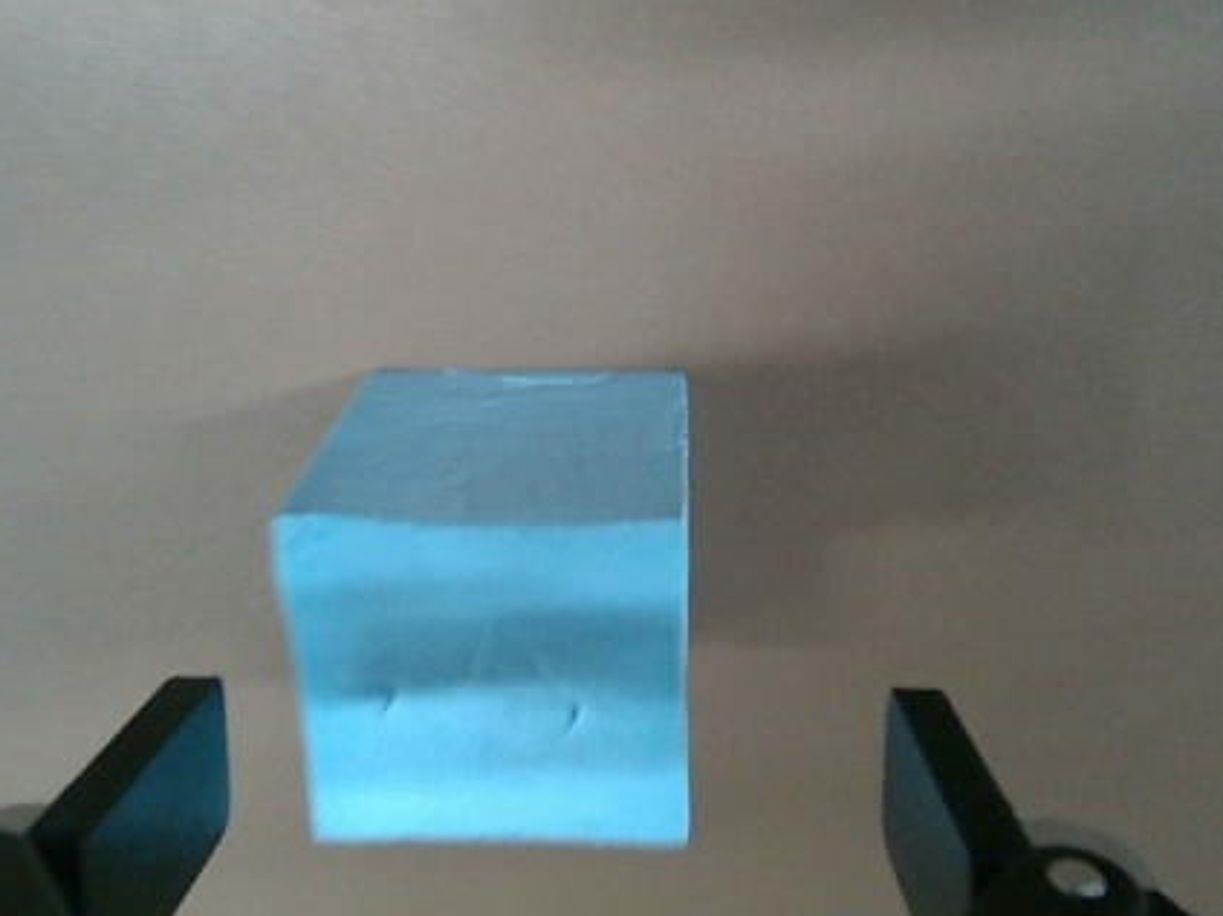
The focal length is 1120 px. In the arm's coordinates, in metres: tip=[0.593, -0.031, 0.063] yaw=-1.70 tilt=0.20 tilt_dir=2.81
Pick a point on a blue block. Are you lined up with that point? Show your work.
Blue block: pixel (490, 593)
Spot straight below the gripper: (557, 751)
Error right in the picture ≈ -0.008 m
Error up in the picture ≈ 0.026 m
Picture right, in the arm's axes = (cos(yaw), sin(yaw)) = (cos(-1.70), sin(-1.70)) = (-0.129, -0.992)
Picture up, in the arm's axes = (-sin(yaw), cos(yaw)) = (0.992, -0.129)
Move = error right · picture right + error up · picture up = -0.008 · (-0.129, -0.992) + 0.026 · (0.992, -0.129) = (0.027, 0.005) m
New position = tip + move = (0.593, -0.031) + (0.027, 0.005) = (0.620, -0.026) m
Distance to move = √(0.027² + 0.005²) = 0.027 m
Lined up (within 0.02 m)? 0.027 ≥ 0.02, so no
